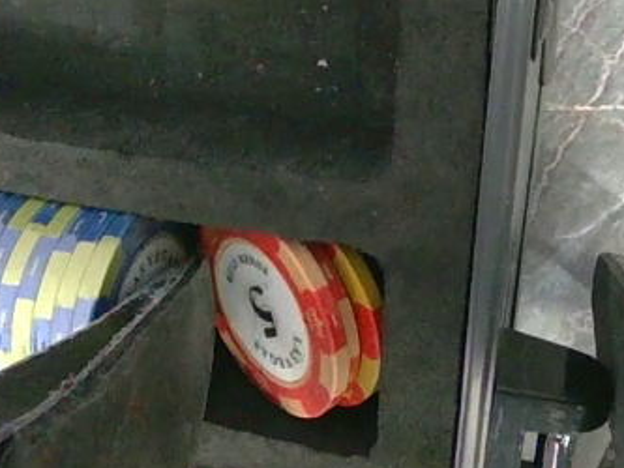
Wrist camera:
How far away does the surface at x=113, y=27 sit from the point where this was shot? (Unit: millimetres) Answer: About 145 mm.
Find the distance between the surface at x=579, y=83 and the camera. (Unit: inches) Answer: About 6.1 in.
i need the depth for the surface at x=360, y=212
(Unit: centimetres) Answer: About 11.9 cm.
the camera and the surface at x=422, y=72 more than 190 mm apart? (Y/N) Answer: N.
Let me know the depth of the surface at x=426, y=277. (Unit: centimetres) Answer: About 12.0 cm.
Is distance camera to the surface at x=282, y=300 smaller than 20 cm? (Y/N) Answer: Y.
